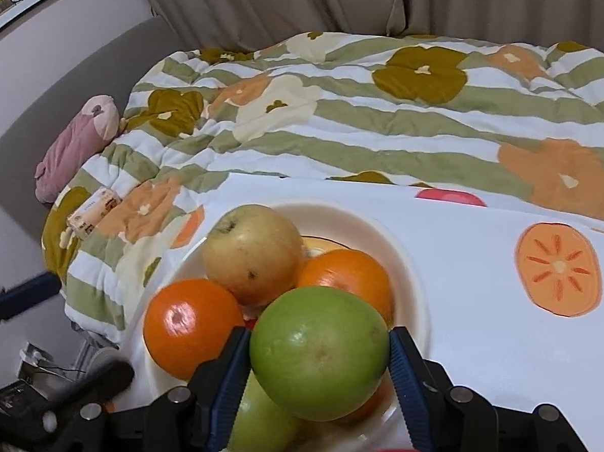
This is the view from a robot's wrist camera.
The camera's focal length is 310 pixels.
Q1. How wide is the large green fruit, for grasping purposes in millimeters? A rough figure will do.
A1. 49 mm

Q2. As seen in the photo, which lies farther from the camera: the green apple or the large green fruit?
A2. The green apple

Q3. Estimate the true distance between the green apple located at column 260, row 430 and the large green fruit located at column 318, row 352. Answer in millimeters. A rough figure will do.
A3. 79 mm

